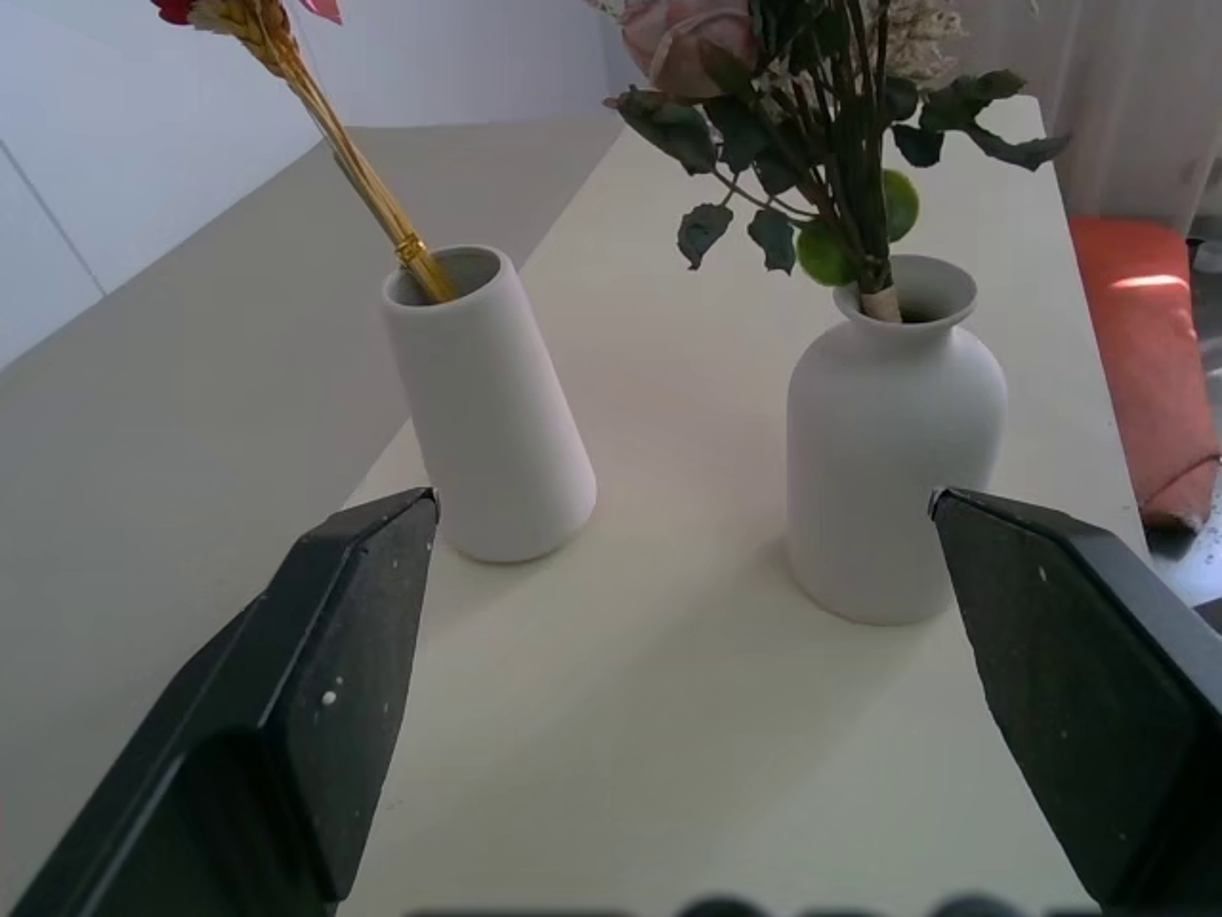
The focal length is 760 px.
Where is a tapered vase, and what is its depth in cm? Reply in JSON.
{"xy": [487, 407], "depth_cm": 32.1}
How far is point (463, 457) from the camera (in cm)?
33.3
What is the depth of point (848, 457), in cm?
25.9
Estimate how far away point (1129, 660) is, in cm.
6.5
